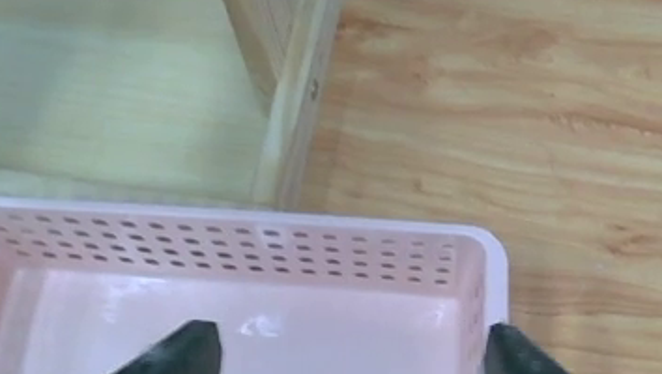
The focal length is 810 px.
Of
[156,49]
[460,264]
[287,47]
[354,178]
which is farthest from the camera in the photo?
[156,49]

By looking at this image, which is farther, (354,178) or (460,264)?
(354,178)

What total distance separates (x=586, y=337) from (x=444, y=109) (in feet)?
0.556

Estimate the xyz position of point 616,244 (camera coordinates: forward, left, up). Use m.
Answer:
(0.469, -0.171, -0.034)

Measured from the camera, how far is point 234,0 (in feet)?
1.320

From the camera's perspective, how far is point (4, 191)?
45.3 centimetres

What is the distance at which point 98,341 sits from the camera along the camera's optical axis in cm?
46.3

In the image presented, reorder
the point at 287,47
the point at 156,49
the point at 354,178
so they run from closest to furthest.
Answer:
the point at 287,47
the point at 354,178
the point at 156,49

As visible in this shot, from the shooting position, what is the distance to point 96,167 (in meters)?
0.512

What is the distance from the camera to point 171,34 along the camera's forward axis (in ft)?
1.811

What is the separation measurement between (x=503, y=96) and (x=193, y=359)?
0.420 meters

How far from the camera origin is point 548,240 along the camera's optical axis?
47.3 cm

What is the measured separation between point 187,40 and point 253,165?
0.106m

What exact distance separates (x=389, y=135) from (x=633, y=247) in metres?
0.164

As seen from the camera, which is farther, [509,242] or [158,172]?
[158,172]

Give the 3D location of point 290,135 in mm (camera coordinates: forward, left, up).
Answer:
(457, 21, 28)

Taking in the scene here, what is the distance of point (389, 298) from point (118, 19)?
0.880 ft

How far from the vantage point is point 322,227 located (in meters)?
0.399

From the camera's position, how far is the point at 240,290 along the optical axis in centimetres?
47.0

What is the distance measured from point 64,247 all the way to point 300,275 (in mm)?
131

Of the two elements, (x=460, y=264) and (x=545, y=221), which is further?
(x=545, y=221)

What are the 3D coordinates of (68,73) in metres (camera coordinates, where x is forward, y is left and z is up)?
(0.543, 0.171, 0.073)

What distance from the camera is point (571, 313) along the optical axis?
452mm
